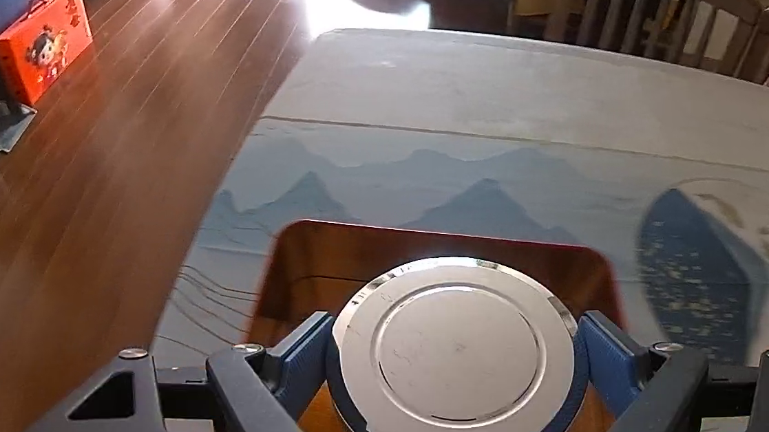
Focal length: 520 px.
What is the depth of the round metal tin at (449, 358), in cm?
13.9
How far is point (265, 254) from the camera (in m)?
0.32
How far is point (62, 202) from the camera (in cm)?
120.2
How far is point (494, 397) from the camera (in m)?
0.12
